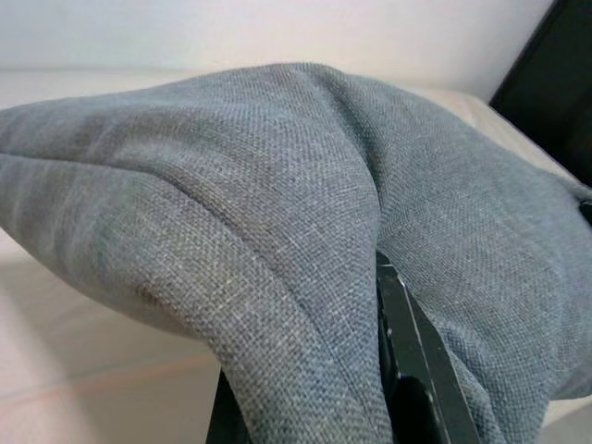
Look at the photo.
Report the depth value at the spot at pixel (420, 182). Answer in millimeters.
I'd estimate 117 millimeters.

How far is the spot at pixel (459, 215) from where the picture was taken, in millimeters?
Somewhere near 114 millimeters.

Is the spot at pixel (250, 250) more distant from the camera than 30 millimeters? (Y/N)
Y

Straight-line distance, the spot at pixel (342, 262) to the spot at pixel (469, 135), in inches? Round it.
It's about 4 inches.

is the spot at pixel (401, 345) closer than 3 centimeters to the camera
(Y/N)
N

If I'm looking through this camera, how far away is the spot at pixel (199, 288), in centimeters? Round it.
Around 6 centimeters.

